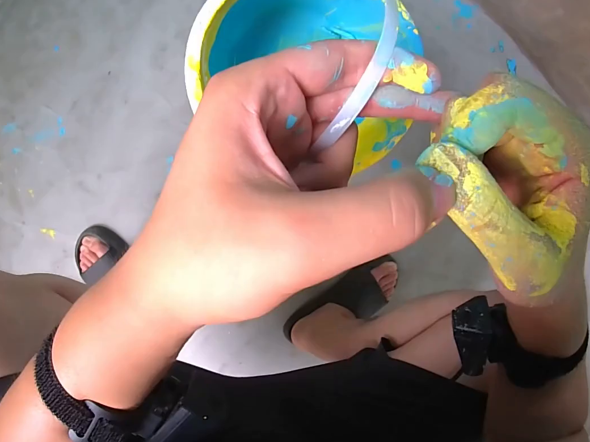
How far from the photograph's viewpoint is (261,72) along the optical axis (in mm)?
114

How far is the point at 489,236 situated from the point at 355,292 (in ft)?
1.927

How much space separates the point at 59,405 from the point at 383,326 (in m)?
0.438

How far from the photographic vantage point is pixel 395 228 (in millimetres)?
91

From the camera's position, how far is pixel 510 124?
0.103 m

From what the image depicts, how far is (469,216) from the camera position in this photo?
0.111 m

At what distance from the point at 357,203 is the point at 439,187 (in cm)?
3.4

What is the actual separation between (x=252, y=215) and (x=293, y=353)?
72.2 centimetres

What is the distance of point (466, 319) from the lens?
215 millimetres

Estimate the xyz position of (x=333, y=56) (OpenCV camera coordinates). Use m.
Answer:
(0.015, -0.062, 0.121)

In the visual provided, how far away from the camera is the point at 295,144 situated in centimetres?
15.1

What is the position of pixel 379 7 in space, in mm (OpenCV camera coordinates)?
(67, -163, 224)

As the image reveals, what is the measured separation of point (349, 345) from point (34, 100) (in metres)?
0.693

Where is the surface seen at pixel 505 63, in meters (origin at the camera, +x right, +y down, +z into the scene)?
(0.461, -0.347, 0.600)

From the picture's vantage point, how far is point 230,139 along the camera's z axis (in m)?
0.109

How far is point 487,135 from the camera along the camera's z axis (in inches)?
4.23

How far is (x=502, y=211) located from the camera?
0.105 metres
